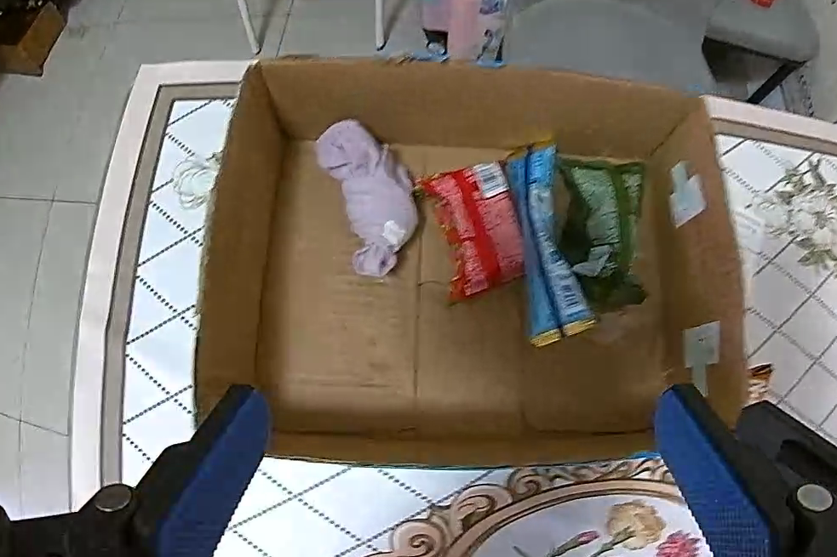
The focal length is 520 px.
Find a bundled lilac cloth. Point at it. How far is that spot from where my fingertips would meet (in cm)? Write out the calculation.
Where the fingertips would meet: pixel (459, 377), depth ≈ 13.1 cm
Bundled lilac cloth: pixel (369, 193), depth ≈ 37.4 cm
Forward = object depth - fingertip depth = 37.4 - 13.1 = 24.3 cm
Right of the fingertips ≈ -6.5 cm
Down from the fingertips ≈ -7.0 cm
Distance = √(forward² + right² + down²) = √(24.3² + (-6.5)² + (-7.0)²) = 26.1 cm
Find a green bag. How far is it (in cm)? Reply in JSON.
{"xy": [600, 223], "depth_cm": 38.2}
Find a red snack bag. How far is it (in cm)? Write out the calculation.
Position in the image: (473, 227)
Edge pixels: (459, 169), (492, 289)
Size in pixels = √((492 - 459)² + (289 - 169)²) = 124 px
True size ≈ 9.6 cm
Depth = focal length × true size / size in pixels = 520 × 9.6 / 124 = 40.3 cm
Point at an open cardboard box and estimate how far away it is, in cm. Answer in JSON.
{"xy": [234, 258], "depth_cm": 32.7}
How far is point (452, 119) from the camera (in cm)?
40.0
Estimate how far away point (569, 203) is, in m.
0.429
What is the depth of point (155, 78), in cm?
44.1
